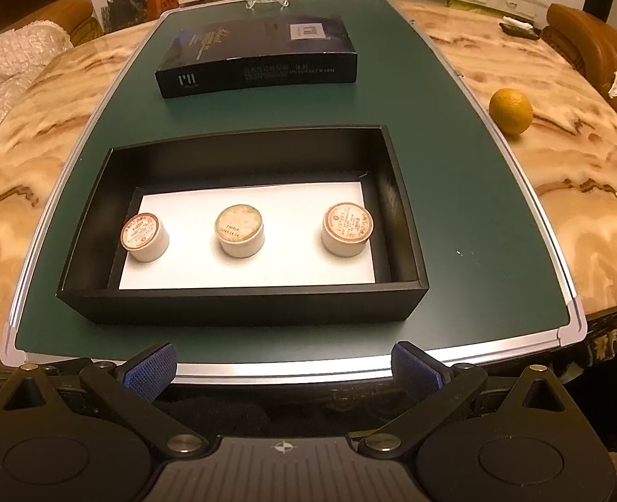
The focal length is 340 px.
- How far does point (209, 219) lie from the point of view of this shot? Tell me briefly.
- The depth is 30.3 cm.
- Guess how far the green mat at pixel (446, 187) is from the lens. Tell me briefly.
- Roughly 32.6 cm from the viewpoint.
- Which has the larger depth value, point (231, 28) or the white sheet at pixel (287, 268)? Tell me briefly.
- My answer is point (231, 28).
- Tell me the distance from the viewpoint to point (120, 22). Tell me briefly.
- The depth is 152.0 cm.
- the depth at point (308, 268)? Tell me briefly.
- Close to 27.7 cm.
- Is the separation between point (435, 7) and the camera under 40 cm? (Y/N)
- N.
